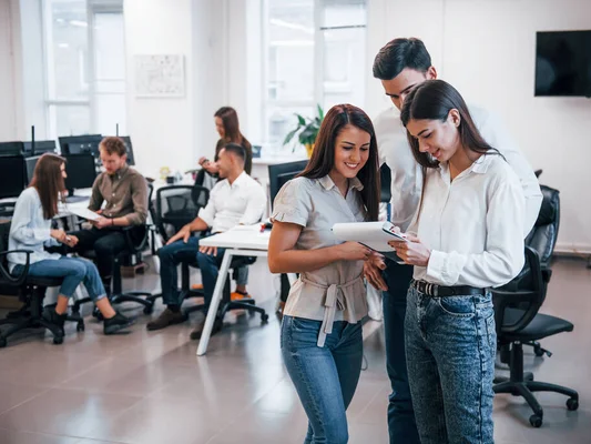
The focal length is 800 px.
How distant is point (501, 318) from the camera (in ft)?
12.9

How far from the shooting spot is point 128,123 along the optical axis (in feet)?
30.4

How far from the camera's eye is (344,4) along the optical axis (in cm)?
934

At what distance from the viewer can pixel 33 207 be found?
5296 millimetres

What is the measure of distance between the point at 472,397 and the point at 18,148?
656 cm

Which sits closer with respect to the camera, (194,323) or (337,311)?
(337,311)

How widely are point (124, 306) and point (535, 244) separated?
10.7 ft

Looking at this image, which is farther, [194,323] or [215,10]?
[215,10]

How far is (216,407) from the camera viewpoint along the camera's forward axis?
407 centimetres

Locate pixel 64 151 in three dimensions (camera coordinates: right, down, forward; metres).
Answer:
(-2.32, -0.71, 8.12)

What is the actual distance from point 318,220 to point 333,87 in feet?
23.9

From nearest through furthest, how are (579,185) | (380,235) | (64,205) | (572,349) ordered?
1. (380,235)
2. (572,349)
3. (64,205)
4. (579,185)

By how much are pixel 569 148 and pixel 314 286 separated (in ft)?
20.7

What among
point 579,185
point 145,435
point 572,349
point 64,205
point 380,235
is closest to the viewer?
point 380,235

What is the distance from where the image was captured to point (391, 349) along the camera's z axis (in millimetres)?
2685

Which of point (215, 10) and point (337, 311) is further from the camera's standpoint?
point (215, 10)

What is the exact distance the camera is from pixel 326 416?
232 cm

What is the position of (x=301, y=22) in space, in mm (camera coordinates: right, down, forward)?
(67, -2387, 9625)

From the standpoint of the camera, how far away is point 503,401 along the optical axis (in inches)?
163

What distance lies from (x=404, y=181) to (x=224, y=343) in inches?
112

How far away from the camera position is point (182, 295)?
231 inches

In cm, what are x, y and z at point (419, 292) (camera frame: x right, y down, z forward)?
(34, 19, 218)

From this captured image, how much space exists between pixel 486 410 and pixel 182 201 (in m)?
4.46
